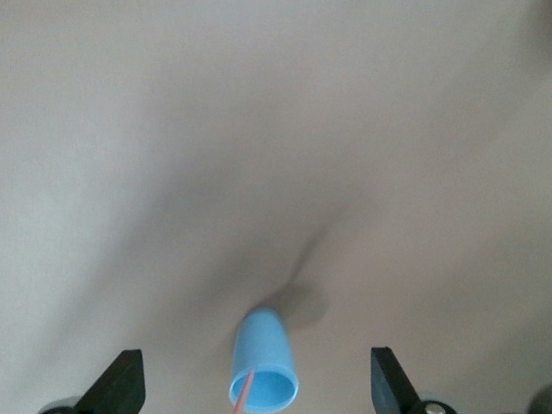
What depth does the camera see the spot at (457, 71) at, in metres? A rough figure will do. 0.38 m, roughly.
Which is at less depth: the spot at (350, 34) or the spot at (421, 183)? That would be the spot at (350, 34).
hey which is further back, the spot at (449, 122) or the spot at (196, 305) The spot at (196, 305).
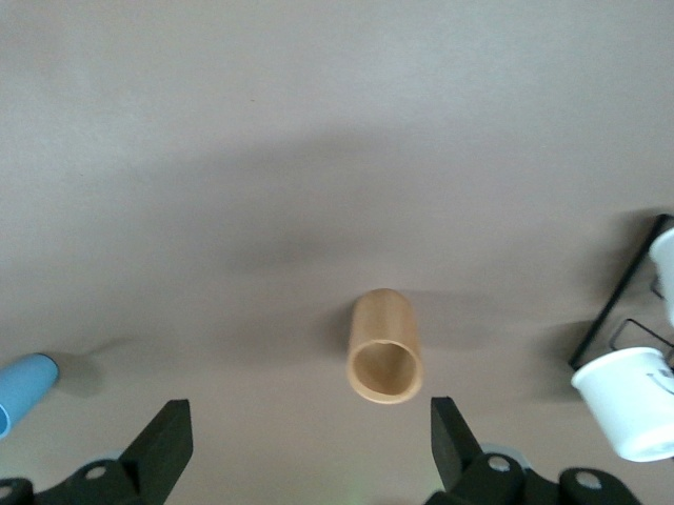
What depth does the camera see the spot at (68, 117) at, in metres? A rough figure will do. 0.49 m, roughly.
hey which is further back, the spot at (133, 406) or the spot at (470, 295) The spot at (133, 406).
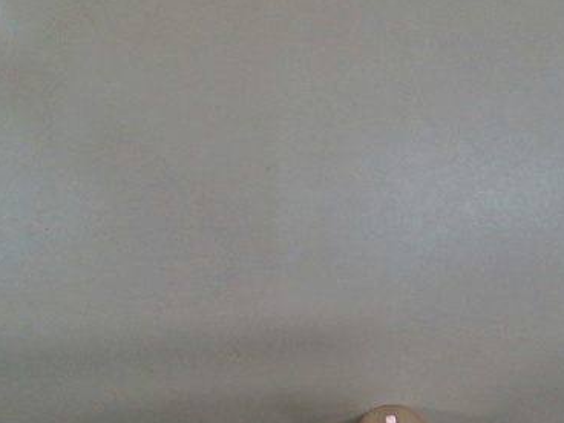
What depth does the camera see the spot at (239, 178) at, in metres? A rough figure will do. 0.63 m, roughly.
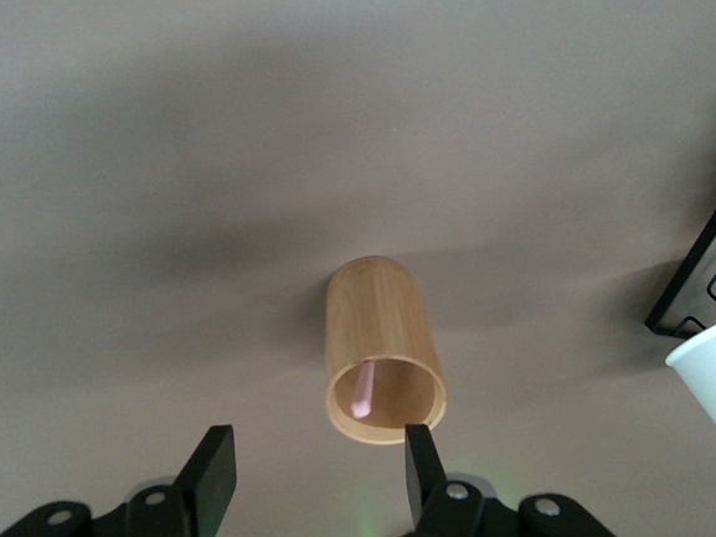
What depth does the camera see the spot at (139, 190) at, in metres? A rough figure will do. 0.36 m, roughly.
